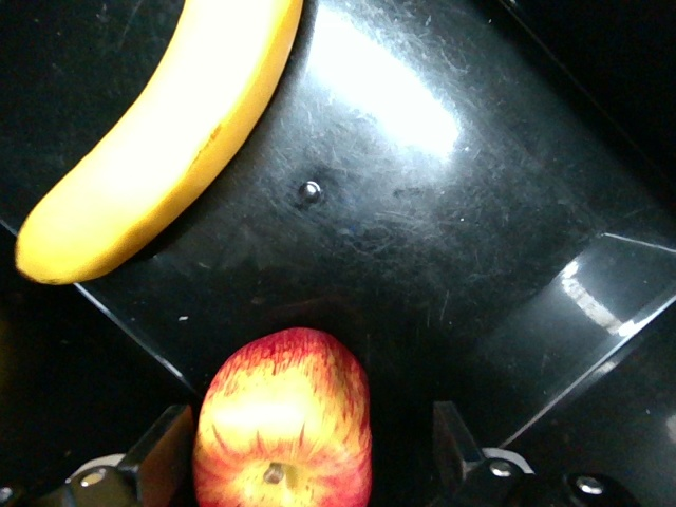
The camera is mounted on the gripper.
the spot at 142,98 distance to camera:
14.2 centimeters
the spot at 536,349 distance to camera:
18.8 centimeters
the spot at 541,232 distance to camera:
17.8 centimeters
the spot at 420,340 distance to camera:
19.0 centimeters
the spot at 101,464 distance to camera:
11.3 centimeters
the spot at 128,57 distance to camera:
17.4 centimeters
